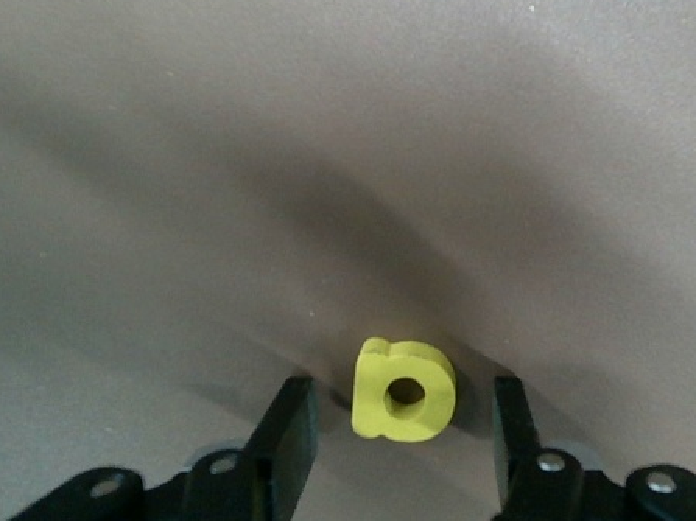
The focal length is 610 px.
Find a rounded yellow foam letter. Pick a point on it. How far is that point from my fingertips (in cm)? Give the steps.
Where the fingertips would meet: at (401, 410), depth: about 16.4 cm
Rounded yellow foam letter: at (405, 378), depth: about 15.3 cm
Forward = object depth - fingertip depth = 15.3 - 16.4 = -1.1 cm
Right of the fingertips: about 0.2 cm
Down from the fingertips: about -1.3 cm
Straight-line distance = sqrt(forward^2 + right^2 + down^2) = sqrt((-1.1)^2 + 0.2^2 + (-1.3)^2) = 1.7 cm
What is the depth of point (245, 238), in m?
0.145
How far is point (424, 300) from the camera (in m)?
0.148
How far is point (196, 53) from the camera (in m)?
0.134
